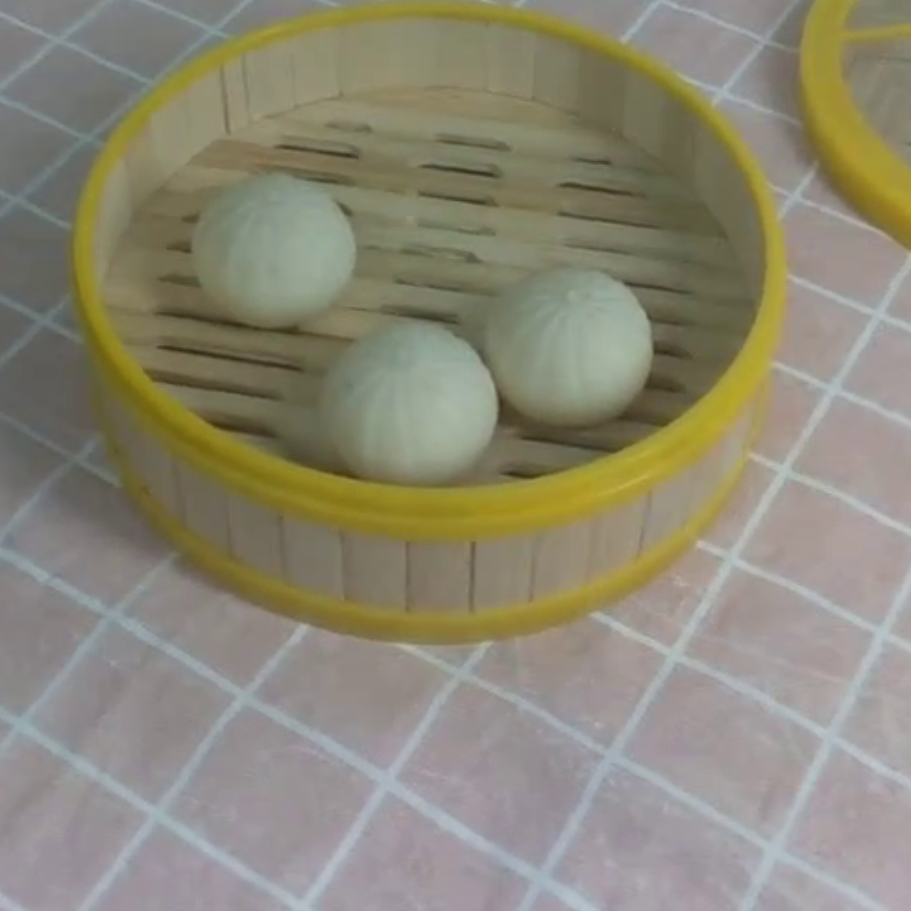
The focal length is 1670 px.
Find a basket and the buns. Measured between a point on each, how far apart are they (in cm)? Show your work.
Basket: at (425, 499), depth ≈ 44.5 cm
Buns: at (411, 403), depth ≈ 46.1 cm
Gap in the image plane ≈ 2.5 cm
Depth gap = 46.1 - 44.5 = 1.6 cm
Straight-line distance = √(gap in the image plane² + depth gap²) = √(2.5² + 1.6²) = 3.0 cm
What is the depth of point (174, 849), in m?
0.456
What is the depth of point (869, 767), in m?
0.468
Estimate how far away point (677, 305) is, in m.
0.525
